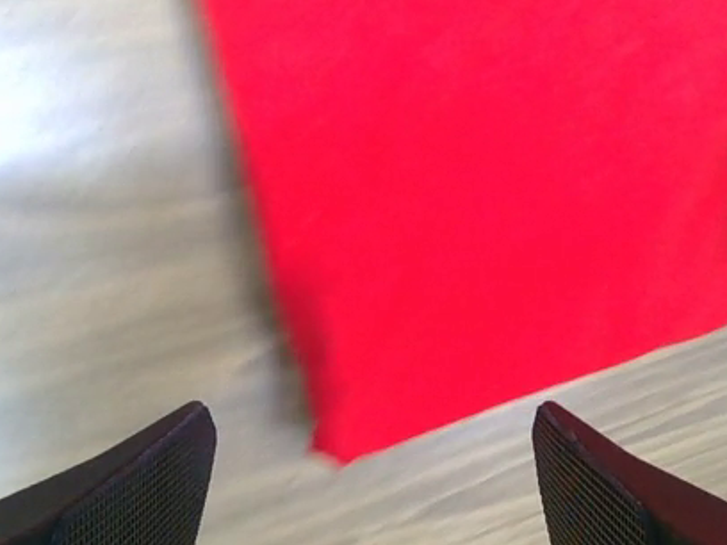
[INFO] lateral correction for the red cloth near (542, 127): right
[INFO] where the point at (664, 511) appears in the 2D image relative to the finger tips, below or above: below
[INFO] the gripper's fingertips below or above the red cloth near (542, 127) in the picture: below
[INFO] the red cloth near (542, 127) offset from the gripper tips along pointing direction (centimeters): 12.4
